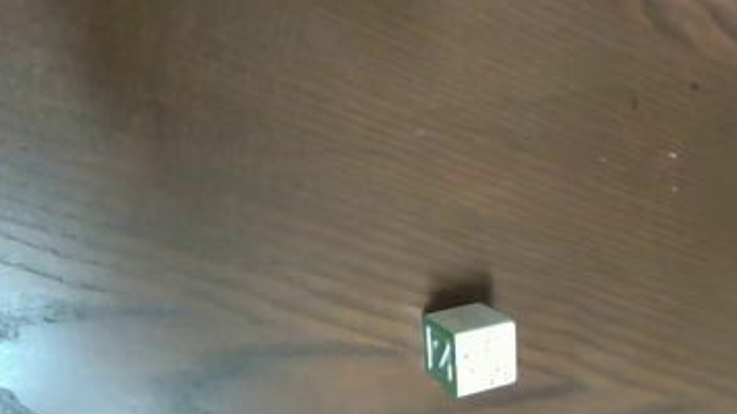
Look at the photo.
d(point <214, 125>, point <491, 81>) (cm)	12.8
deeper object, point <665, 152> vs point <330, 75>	point <665, 152>
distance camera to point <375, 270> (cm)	30.4
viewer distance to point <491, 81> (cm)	31.3
